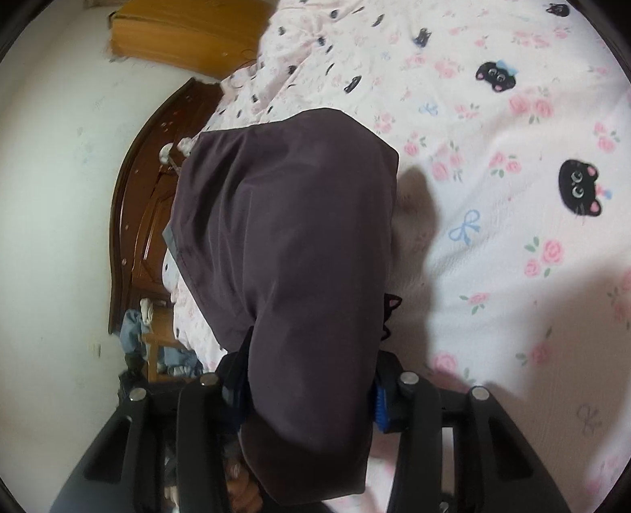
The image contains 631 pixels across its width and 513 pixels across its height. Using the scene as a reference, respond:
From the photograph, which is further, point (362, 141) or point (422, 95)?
point (422, 95)

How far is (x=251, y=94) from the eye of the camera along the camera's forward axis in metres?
0.660

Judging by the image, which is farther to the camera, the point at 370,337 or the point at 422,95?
the point at 422,95

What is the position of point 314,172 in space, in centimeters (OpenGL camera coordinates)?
(0.0, 3.4, -9.6)

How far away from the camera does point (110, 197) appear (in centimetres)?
107.4

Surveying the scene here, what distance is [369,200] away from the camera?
0.099m

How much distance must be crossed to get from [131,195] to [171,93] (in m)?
0.771

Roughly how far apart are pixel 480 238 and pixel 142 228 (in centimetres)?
148.3

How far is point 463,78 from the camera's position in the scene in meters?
0.125

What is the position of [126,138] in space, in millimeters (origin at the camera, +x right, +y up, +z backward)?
(-1178, 764, -1090)

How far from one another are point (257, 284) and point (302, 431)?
5.9cm

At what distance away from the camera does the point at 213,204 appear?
4.86 inches

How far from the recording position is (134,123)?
1.101m

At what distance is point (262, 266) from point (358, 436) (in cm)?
7.7

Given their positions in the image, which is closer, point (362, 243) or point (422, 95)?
point (362, 243)

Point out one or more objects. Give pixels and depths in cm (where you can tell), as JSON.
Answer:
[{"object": "bedspread", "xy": [517, 197]}, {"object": "purple fabric", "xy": [299, 246], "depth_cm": 9.1}, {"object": "white wall", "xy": [45, 197]}, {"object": "dark wooden headboard", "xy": [138, 221], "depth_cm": 115.3}]

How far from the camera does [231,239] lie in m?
0.111

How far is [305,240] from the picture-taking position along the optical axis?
9.1 centimetres
